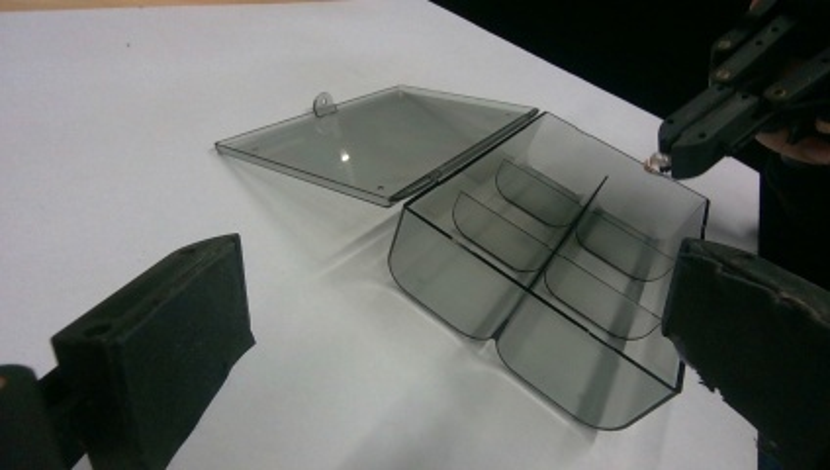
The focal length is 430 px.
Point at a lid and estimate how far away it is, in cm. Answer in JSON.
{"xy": [376, 145], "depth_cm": 29.2}
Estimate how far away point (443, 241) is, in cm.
17.3
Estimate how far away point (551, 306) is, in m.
0.158
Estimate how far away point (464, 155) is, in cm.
22.5
